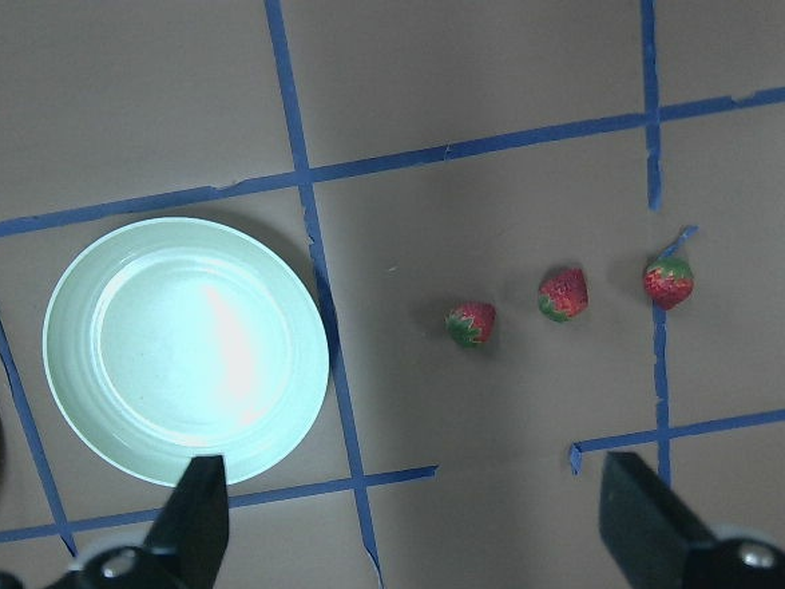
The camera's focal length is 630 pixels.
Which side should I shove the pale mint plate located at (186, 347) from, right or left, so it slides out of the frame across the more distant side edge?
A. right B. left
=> B
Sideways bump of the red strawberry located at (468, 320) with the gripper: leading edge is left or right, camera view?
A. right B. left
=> A
